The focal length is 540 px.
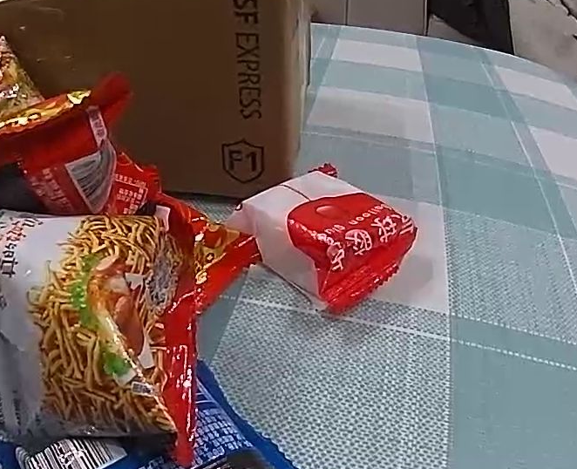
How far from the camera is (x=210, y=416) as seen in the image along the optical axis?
0.420 ft

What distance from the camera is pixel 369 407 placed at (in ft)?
0.531

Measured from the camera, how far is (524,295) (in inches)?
8.41

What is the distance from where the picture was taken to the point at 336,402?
0.534 feet

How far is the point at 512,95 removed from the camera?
437 mm

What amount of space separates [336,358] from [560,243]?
0.150m

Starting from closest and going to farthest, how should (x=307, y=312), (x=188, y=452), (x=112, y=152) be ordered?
(x=188, y=452), (x=112, y=152), (x=307, y=312)

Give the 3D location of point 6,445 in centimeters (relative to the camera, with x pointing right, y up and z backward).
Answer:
(-7.3, -5.3, -11.7)

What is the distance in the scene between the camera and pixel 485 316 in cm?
20.2

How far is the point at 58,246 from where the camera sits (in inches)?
4.65

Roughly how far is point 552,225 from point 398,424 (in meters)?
0.166

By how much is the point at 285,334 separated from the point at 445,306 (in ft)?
0.217

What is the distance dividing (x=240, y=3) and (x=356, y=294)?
0.386 ft

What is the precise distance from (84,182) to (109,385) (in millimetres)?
68

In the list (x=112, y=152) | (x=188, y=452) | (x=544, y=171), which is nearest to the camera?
(x=188, y=452)

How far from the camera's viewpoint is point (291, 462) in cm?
14.4

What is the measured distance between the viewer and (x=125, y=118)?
232 millimetres

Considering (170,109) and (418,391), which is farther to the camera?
(170,109)

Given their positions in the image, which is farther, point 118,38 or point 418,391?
point 118,38

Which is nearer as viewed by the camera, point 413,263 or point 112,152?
point 112,152

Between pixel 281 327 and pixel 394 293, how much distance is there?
0.050 m

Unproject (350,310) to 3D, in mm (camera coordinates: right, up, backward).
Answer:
(23, -28, -198)

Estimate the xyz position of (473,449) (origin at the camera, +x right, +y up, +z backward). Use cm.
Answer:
(6.0, -6.2, -15.1)
